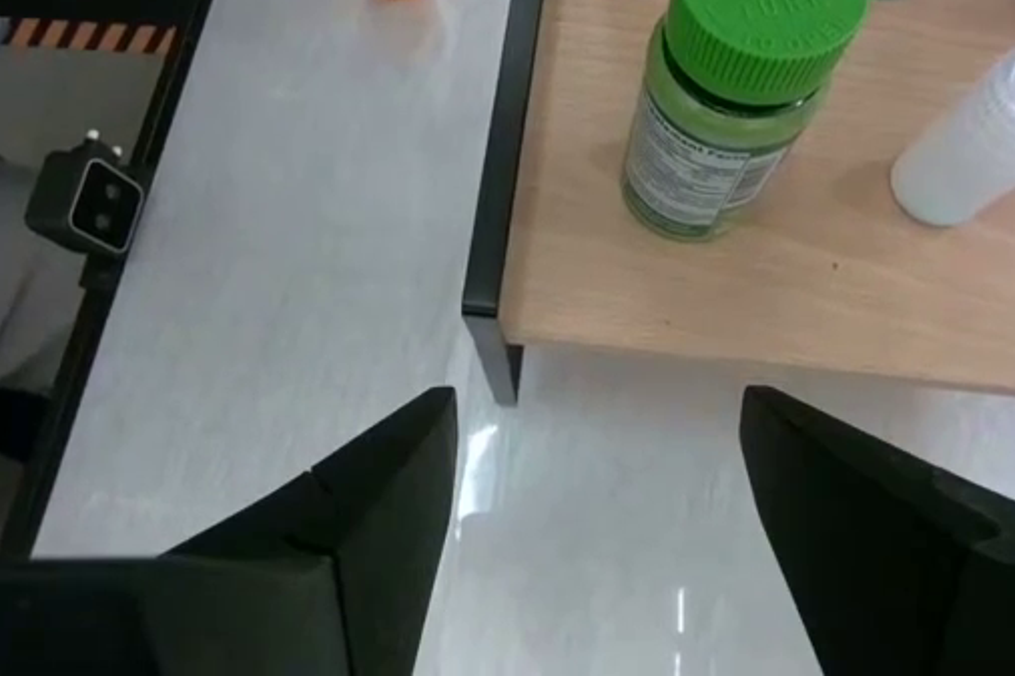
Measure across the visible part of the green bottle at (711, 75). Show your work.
Real size ≈ 4.4 cm
Opposite edges: (649, 51), (811, 114)
Size in the image = √((811 - 649)² + (114 - 51)²) = 174 px
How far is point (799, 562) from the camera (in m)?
0.09
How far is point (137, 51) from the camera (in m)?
1.44
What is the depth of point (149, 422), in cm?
35.8
